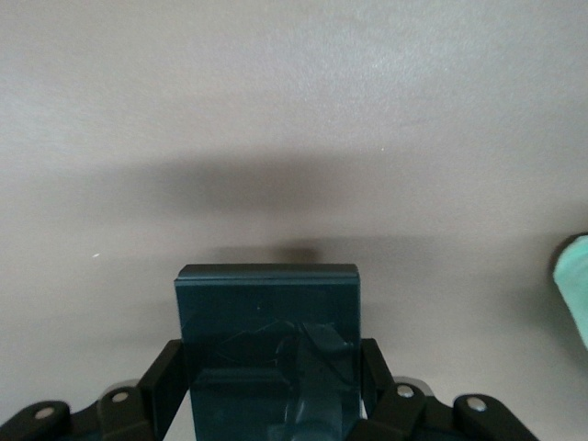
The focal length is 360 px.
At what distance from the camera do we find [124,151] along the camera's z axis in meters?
0.18

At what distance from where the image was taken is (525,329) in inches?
7.41

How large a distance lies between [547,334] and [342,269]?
0.14 m

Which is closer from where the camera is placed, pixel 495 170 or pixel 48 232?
pixel 495 170

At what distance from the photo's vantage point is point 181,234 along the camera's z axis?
0.613 feet

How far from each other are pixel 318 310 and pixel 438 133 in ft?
0.33

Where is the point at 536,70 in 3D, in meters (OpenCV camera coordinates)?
(0.106, -0.067, 0.155)

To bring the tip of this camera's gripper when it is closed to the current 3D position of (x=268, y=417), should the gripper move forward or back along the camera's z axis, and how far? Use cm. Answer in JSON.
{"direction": "back", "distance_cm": 2.5}

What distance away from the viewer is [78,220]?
0.19 m

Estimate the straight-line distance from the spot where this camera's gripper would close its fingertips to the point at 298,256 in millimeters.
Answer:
49

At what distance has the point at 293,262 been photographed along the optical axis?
18.7 cm

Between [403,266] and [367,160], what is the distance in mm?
58

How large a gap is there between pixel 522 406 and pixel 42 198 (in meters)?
0.29

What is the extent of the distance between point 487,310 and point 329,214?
99mm

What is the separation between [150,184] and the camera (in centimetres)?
18.0

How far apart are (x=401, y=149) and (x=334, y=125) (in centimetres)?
3.4

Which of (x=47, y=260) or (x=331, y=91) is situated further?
(x=47, y=260)

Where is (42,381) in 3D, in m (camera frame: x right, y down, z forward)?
(-0.157, 0.099, 0.218)

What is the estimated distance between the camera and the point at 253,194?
0.18m

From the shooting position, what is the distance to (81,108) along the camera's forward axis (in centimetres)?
17.2

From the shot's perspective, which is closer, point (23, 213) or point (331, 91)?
point (331, 91)

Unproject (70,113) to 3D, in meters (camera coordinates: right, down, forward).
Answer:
(-0.111, -0.053, 0.173)

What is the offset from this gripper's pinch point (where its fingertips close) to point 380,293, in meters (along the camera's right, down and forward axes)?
(0.056, -0.022, 0.025)

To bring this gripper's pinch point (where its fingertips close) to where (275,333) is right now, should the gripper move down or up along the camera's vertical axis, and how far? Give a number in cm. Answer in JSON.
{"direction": "up", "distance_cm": 1.8}

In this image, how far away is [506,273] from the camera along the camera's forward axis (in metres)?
0.18

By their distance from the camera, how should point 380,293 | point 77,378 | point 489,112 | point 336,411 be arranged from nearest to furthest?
point 336,411, point 489,112, point 380,293, point 77,378

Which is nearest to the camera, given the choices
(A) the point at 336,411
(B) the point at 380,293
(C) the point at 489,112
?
(A) the point at 336,411
